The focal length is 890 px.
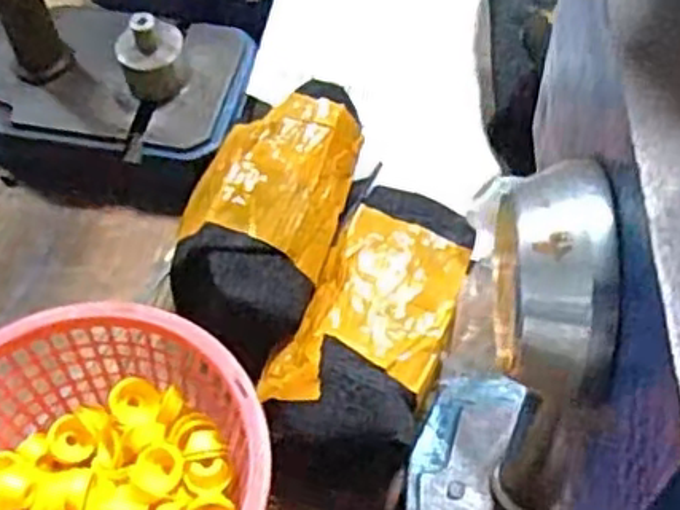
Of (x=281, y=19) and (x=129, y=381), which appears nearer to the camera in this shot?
(x=129, y=381)

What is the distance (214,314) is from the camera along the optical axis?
479 millimetres

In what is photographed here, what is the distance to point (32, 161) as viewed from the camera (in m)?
0.611

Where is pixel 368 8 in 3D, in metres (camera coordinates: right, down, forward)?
(0.022, -0.190, 0.687)

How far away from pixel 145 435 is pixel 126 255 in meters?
0.165

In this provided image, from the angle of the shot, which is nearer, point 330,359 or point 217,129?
point 330,359

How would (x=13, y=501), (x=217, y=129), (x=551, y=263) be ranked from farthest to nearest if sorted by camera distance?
(x=217, y=129) > (x=13, y=501) > (x=551, y=263)

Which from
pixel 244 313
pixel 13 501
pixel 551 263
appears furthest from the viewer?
pixel 244 313

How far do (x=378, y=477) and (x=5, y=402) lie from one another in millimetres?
200

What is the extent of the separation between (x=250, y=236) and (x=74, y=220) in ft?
0.579

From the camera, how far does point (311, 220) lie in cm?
49.8

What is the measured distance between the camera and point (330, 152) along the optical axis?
0.510 metres

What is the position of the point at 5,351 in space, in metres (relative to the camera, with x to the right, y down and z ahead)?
(-0.165, 0.048, 0.439)

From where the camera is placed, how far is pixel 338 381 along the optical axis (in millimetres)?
447

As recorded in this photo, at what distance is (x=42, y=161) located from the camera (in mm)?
608

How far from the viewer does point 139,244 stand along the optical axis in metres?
0.582

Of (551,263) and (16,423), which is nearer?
(551,263)

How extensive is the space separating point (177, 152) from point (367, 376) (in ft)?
0.730

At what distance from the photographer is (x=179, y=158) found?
0.581 meters

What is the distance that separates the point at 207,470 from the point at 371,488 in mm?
97

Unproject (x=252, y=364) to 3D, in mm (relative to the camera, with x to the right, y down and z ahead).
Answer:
(-48, 60, 492)

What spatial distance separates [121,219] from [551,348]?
0.465 m

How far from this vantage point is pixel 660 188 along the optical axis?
145mm
